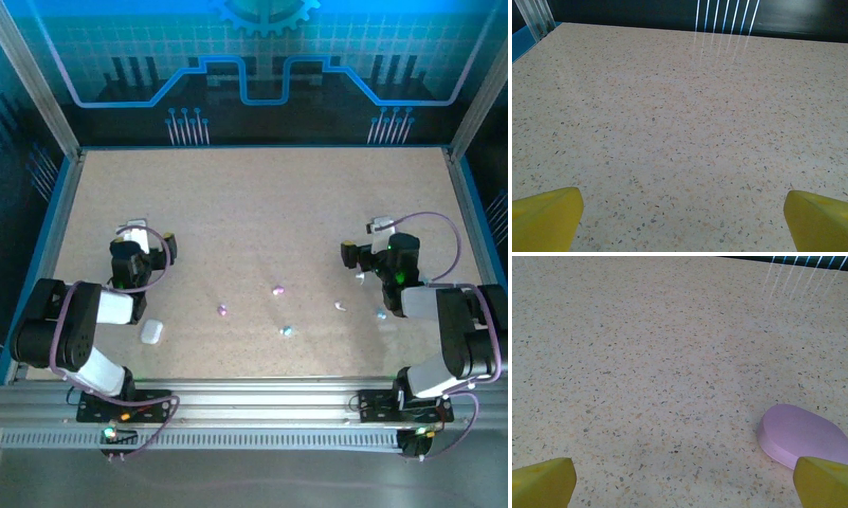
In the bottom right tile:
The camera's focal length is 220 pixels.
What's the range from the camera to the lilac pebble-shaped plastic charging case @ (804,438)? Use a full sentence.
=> The estimated depth of the lilac pebble-shaped plastic charging case @ (804,438) from the camera is 5.8 inches.
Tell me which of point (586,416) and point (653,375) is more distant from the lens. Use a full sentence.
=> Between point (586,416) and point (653,375), the object deeper in the scene is point (653,375).
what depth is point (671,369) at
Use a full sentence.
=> Looking through the camera, point (671,369) is about 8.6 inches away.
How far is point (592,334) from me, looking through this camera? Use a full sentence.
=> In camera coordinates, point (592,334) has a depth of 9.8 inches.
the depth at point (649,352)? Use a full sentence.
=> Looking through the camera, point (649,352) is about 9.1 inches away.
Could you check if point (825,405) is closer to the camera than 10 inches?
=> Yes
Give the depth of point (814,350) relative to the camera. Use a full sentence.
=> Along the camera's viewing axis, point (814,350) is 9.4 inches out.
